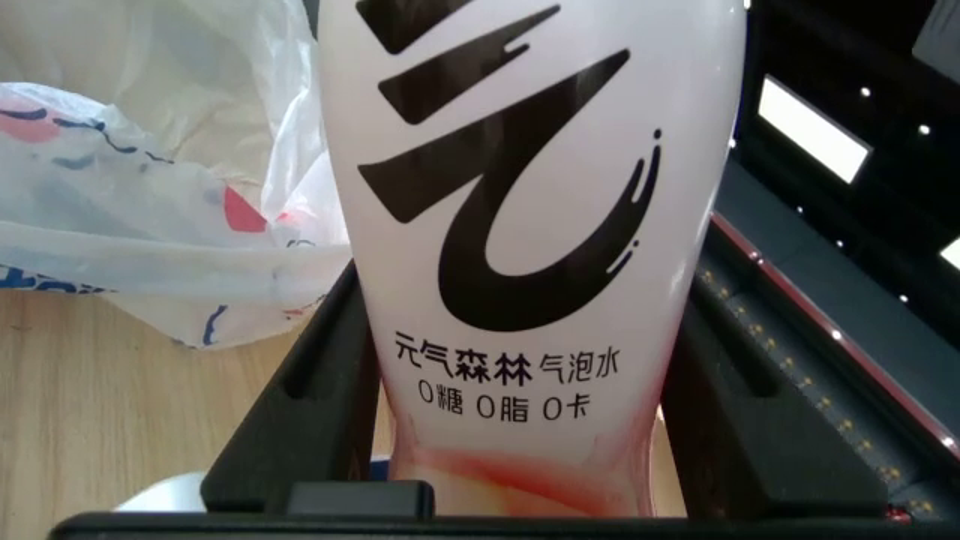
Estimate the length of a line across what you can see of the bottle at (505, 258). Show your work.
Actual size ≈ 5.4 cm
Edges: (354, 258), (698, 258)
Apparent size = 698 - 354 = 344 px
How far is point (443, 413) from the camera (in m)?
0.081
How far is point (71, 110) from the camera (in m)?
0.136
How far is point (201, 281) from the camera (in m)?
0.189
